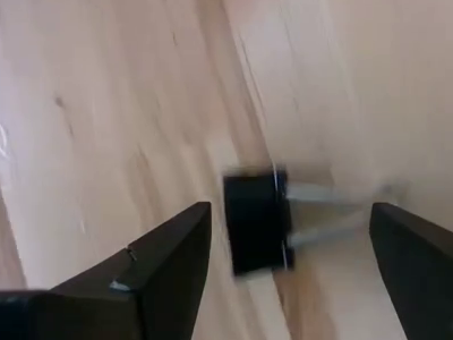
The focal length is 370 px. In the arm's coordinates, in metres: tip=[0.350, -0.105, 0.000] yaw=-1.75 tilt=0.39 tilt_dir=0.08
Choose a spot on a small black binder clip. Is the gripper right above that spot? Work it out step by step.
Small black binder clip: pixel (255, 222)
Spot straight below the gripper: (300, 214)
Gap right in the picture: about -0.015 m
Gap up in the picture: about -0.002 m
Picture right, in the arm's axes = (cos(yaw), sin(yaw)) = (cos(-1.75), sin(-1.75)) = (-0.178, -0.984)
Picture up, in the arm's axes = (-sin(yaw), cos(yaw)) = (0.984, -0.178)
Move = gap right * picture right + gap up * picture up = -0.015 * (-0.178, -0.984) + (-0.002) * (0.984, -0.178) = (0.001, 0.015) m
Goal = tip + move = (0.350, -0.105) + (0.001, 0.015) = (0.351, -0.090) m
Distance to move = sqrt(0.001^2 + 0.015^2) = 0.015 m
Lined up (within 0.02 m)? 0.015 < 0.02, so yes
